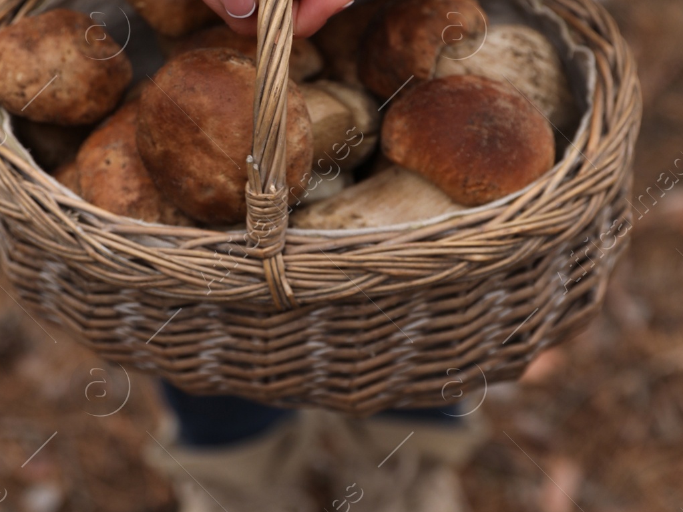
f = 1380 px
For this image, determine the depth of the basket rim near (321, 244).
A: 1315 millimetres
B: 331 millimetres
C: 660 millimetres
C
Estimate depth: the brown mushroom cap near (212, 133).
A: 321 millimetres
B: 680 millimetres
B
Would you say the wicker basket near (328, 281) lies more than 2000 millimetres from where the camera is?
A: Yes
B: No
B
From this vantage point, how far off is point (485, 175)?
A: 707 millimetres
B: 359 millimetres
A
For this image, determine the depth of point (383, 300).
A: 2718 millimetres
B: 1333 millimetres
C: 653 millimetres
C
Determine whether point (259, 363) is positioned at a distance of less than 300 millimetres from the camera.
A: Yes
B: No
B
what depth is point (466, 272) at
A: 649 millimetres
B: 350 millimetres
A
